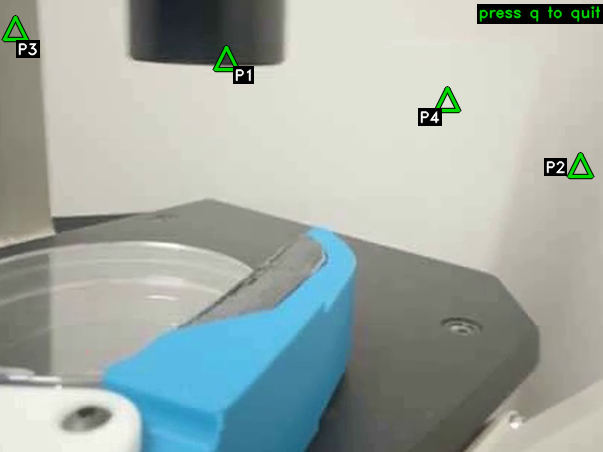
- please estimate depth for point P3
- roughly 10.3 inches
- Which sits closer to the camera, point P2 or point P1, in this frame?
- point P1
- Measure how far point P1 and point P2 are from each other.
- roughly 21.0 inches
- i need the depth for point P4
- roughly 25.9 inches
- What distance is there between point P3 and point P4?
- roughly 19.0 inches
